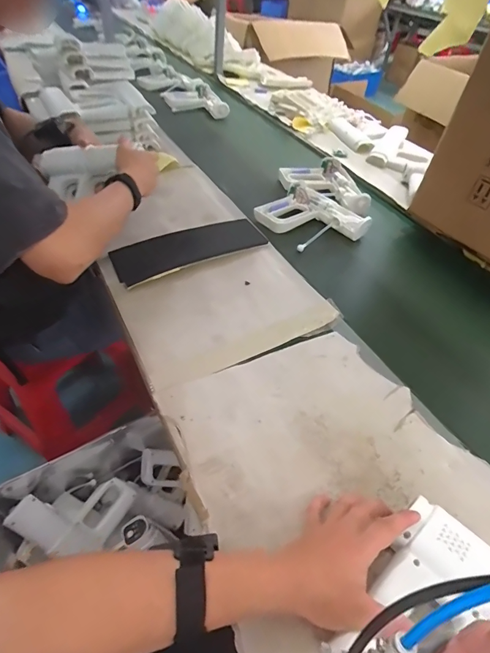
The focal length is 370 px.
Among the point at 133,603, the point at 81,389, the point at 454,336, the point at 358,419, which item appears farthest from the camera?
the point at 81,389

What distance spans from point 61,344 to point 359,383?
2.131 feet

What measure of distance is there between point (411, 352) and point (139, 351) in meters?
0.562

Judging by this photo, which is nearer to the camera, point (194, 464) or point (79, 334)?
point (194, 464)

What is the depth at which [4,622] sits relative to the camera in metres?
0.246

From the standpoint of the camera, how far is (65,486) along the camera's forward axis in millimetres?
862

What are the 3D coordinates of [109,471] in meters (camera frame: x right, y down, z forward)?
(-0.346, 0.369, 0.940)

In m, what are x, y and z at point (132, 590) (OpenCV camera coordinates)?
(-0.088, 0.206, 0.288)

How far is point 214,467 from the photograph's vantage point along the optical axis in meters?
0.465

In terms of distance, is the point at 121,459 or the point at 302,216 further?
the point at 121,459

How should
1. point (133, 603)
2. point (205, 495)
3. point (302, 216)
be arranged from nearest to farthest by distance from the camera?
point (133, 603)
point (205, 495)
point (302, 216)

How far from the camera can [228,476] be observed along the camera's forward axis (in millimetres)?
459

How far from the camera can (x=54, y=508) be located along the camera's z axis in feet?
2.645

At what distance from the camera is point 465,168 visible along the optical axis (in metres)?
0.738

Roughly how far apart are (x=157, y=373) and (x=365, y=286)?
50.7cm

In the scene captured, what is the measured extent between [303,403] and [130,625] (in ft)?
1.066

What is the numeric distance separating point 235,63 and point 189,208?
4.421 ft

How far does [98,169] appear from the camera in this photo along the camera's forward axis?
2.474 feet

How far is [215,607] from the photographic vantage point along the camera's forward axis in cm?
30.3

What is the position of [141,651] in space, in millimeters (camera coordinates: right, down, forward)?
(-82, 257, 292)

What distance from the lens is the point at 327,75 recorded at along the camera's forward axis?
238.2 centimetres

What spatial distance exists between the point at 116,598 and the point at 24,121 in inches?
39.72

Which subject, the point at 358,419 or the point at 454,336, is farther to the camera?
the point at 454,336
